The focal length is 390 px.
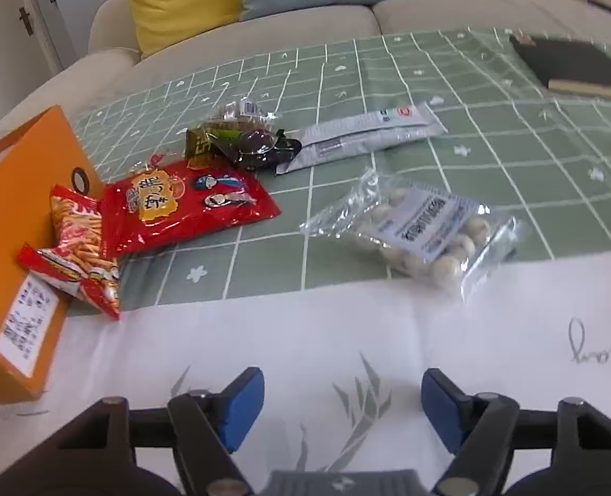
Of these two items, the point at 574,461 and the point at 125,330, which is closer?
the point at 574,461

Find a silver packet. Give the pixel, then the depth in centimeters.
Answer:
[366, 132], 30.7 centimeters

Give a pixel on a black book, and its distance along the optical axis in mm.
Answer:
(581, 66), 359 mm

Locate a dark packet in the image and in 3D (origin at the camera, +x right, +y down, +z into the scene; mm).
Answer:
(240, 142), at (-53, -84, 305)

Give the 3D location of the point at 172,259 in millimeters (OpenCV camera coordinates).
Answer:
(-92, 6, 262)

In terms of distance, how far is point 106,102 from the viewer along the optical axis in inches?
28.08

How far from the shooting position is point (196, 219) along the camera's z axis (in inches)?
9.94

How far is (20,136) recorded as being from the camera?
289 millimetres

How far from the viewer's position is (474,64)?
0.416 metres

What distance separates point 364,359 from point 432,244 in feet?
0.224

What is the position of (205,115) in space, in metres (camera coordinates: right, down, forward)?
(-0.126, -0.165, 0.461)

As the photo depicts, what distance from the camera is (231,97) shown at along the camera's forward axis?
0.487 meters

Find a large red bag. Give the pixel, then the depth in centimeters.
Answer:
[188, 205], 25.7 centimeters

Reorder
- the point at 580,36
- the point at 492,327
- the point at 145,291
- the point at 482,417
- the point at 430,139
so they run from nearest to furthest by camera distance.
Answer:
the point at 482,417, the point at 492,327, the point at 145,291, the point at 430,139, the point at 580,36

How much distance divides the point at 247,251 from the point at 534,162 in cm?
21.5

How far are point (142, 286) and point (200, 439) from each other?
20.2 centimetres

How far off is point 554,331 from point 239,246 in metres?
0.191

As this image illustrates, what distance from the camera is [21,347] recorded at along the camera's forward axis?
0.197 m

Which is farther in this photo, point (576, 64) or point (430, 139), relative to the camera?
point (576, 64)

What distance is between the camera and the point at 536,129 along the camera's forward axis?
11.23 inches

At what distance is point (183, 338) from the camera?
209 mm

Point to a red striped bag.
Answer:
(80, 255)
